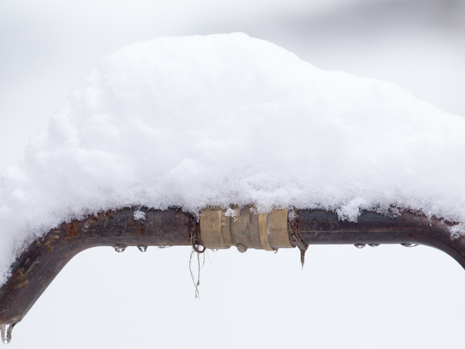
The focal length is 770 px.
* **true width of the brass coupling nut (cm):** 2.5
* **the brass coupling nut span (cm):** 4.9
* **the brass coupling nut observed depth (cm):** 42.5
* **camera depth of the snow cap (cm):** 42.2
